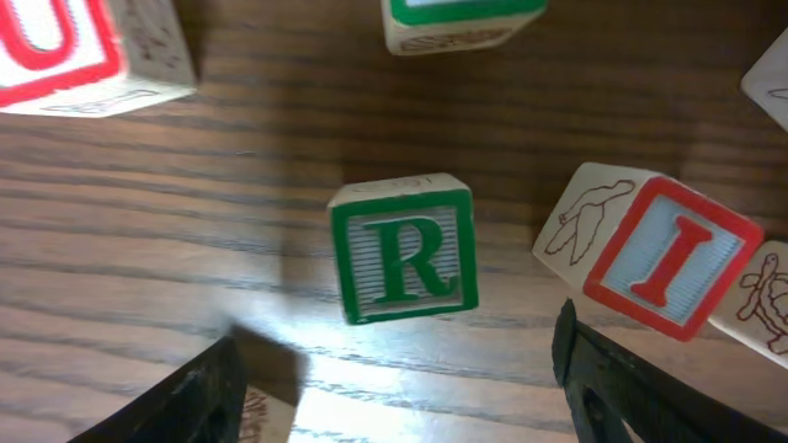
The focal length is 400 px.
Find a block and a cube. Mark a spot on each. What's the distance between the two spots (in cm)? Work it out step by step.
Block: at (400, 217), depth ~ 8.3 cm
Cube: at (96, 63), depth ~ 7.6 cm
Offset across the image ~ 6.6 cm
Depth offset = 8.3 - 7.6 = 0.7 cm
Straight-line distance = sqrt(offset across the image**2 + depth offset**2) = sqrt(6.6**2 + 0.7**2) = 6.6 cm
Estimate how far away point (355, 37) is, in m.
0.10
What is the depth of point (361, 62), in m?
0.10
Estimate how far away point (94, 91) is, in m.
0.08
